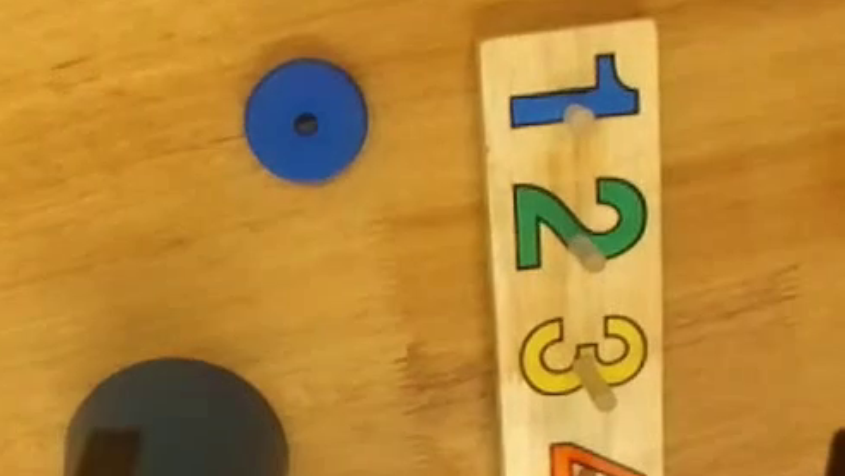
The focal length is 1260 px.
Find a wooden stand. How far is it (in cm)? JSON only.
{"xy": [571, 294], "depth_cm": 41.2}
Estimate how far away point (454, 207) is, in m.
0.406
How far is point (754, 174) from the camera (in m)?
0.402
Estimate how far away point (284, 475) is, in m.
0.423
